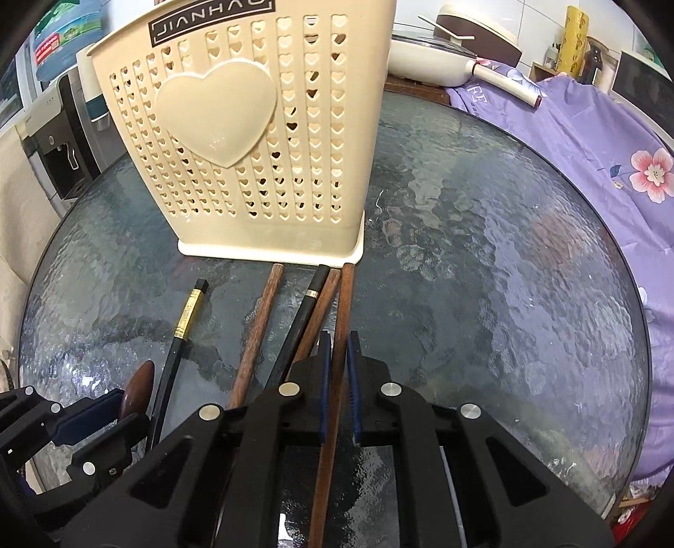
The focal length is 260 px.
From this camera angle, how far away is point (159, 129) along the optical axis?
9.2cm

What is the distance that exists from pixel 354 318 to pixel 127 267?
203mm

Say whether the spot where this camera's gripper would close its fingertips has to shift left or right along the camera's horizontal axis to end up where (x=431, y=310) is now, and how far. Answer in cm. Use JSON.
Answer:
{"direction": "right", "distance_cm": 6.2}

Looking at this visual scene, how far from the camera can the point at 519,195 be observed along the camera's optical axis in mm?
249

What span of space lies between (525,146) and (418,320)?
1.473 ft

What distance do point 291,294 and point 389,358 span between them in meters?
0.075

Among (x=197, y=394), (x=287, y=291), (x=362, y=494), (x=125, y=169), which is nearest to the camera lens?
(x=362, y=494)

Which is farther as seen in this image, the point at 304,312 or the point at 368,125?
the point at 304,312

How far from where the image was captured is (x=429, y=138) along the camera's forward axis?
1.021 ft

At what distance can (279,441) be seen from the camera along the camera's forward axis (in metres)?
0.057

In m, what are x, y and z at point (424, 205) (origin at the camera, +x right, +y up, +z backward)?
(0.081, 0.062, -0.224)

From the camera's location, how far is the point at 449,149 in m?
0.296

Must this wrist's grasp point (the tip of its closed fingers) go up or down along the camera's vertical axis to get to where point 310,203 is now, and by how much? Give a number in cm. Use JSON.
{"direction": "up", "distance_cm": 6.9}

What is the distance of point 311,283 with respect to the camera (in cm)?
16.4

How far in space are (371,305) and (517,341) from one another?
0.113 m

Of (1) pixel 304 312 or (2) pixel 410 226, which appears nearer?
(1) pixel 304 312

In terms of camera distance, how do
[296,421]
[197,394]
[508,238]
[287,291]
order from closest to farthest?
[296,421] < [197,394] < [287,291] < [508,238]

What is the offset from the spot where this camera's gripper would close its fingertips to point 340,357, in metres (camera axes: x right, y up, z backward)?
(0.001, -0.004, 0.008)

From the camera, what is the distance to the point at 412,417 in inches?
2.55

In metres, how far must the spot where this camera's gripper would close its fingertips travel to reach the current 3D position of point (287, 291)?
0.058

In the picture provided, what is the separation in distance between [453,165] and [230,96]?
0.278 meters

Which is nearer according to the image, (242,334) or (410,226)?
(242,334)

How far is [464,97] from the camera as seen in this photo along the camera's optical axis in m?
0.485

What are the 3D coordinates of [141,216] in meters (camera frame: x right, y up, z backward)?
(-0.209, 0.060, -0.217)

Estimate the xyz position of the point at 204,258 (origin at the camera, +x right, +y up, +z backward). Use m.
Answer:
(-0.104, 0.011, -0.186)

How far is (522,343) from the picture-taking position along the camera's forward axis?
148 millimetres

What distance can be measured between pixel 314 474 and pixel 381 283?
128 millimetres
